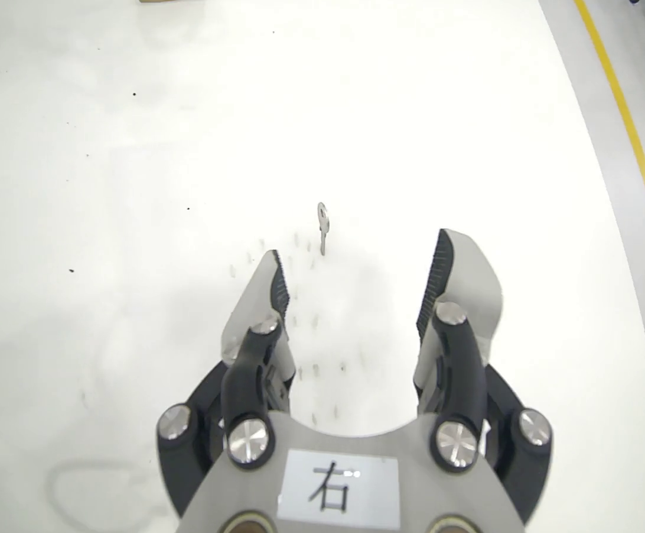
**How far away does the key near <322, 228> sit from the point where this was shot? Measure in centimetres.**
18.4 centimetres

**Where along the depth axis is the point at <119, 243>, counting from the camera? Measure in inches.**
6.9 inches

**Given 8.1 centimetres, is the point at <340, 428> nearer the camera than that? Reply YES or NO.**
NO

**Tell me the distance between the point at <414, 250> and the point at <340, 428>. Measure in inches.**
5.1 inches

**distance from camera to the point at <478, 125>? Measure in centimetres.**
21.2 centimetres

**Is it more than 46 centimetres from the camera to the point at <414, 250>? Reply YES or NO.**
NO

